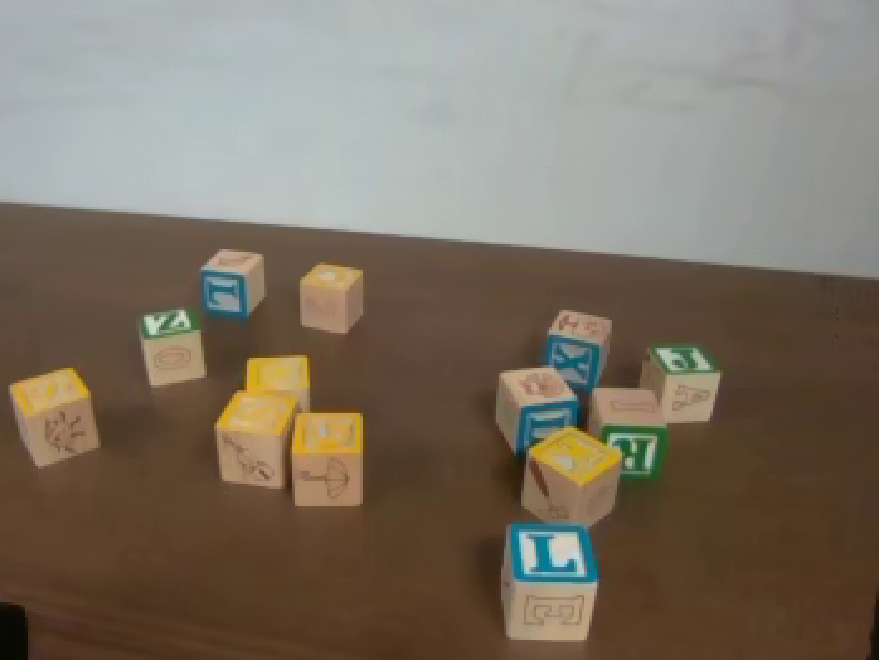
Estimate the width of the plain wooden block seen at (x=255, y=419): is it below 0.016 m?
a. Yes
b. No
b
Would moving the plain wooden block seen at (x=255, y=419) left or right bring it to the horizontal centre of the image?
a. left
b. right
b
